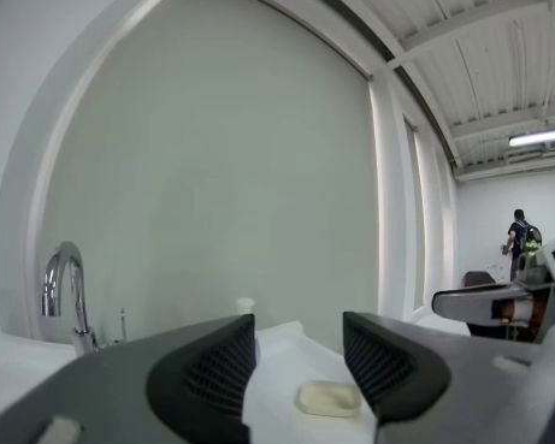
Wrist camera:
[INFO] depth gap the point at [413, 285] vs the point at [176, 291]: 19 inches.
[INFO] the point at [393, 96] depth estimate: 44 inches.
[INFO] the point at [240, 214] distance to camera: 23 inches.
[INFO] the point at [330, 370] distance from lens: 12 inches.
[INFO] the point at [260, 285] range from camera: 23 inches.
